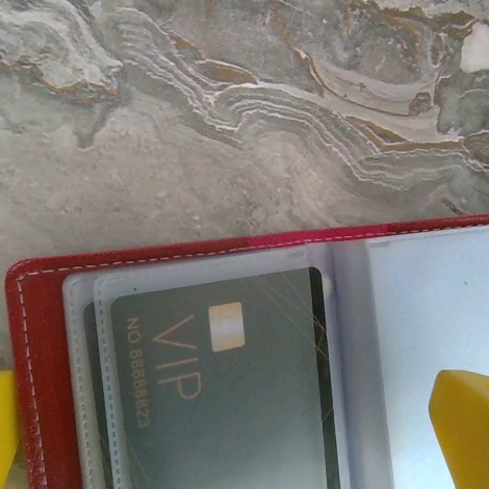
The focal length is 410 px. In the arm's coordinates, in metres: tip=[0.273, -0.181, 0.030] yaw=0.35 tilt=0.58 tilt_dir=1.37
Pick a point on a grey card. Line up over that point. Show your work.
Grey card: at (228, 395)
Where the gripper would land: (222, 388)
Offset right in the image ≈ 0.002 m
Offset up in the image ≈ -0.003 m
Image right, in the arm's axes = (cos(yaw), sin(yaw)) = (cos(0.35), sin(0.35)) = (0.939, 0.343)
Image up, in the arm's axes = (-sin(yaw), cos(yaw)) = (-0.343, 0.939)
Move = offset right × image right + offset up × image up = 0.002 × (0.939, 0.343) + (-0.003) × (-0.343, 0.939) = (0.003, -0.002) m
Goal = tip + move = (0.273, -0.181) + (0.003, -0.002) = (0.276, -0.183) m
Length of the move = √(0.003² + (-0.002)²) = 0.004 m
Lined up to begin with (within 0.02 m)? 0.004 < 0.02, so yes
